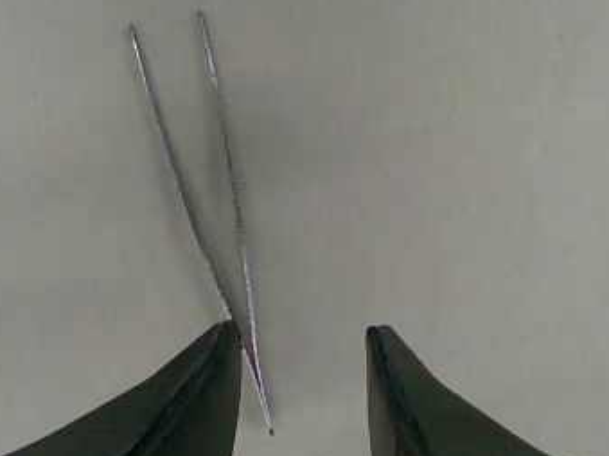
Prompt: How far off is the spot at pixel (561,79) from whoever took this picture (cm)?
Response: About 22.4 cm

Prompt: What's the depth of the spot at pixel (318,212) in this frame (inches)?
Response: About 9.0 in

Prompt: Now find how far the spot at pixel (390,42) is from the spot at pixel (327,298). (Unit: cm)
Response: About 8.5 cm

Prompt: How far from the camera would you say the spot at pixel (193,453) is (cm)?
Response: About 9.8 cm

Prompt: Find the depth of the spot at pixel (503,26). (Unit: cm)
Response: About 21.8 cm

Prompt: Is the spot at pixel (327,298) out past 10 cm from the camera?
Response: Yes

